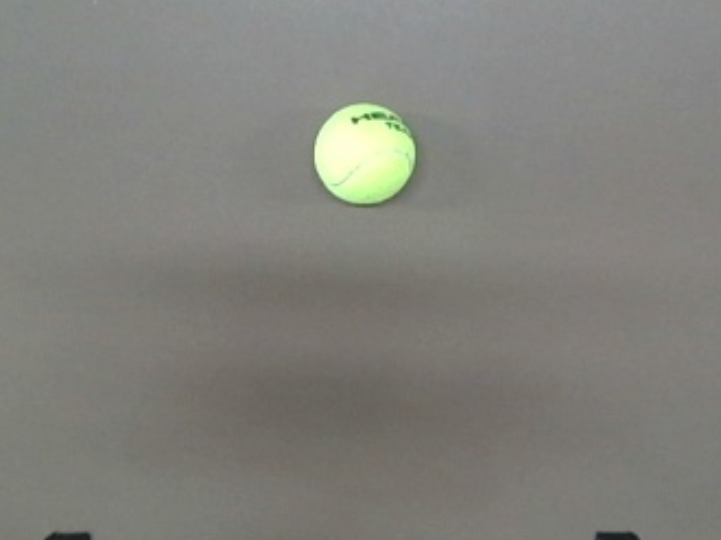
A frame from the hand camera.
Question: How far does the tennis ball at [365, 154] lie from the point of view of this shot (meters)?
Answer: 0.529 m

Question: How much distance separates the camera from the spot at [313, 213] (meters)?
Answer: 0.598 m

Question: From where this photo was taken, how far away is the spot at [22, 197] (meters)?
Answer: 0.605 m

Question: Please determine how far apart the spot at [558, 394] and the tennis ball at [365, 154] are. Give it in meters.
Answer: 0.235 m

